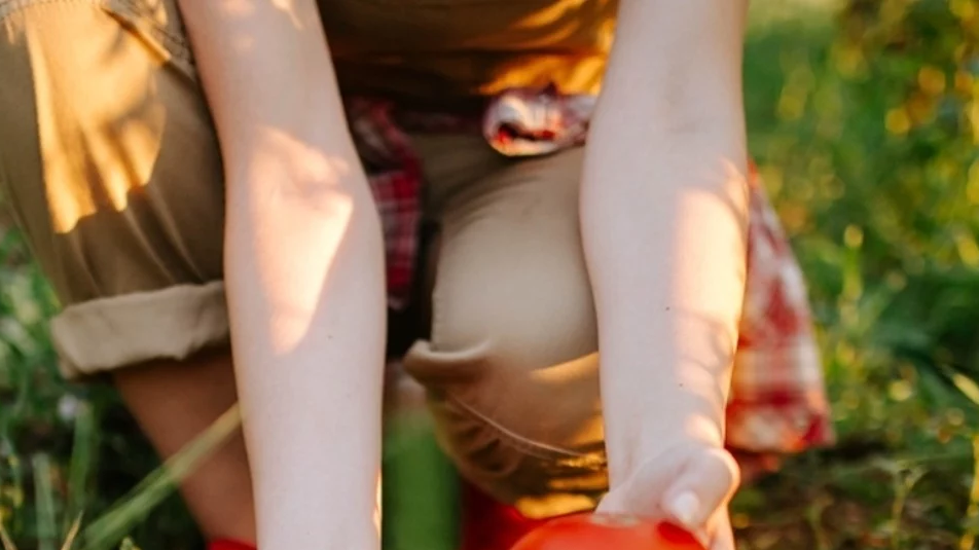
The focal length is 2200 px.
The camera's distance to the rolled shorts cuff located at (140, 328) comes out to 1.2 meters.
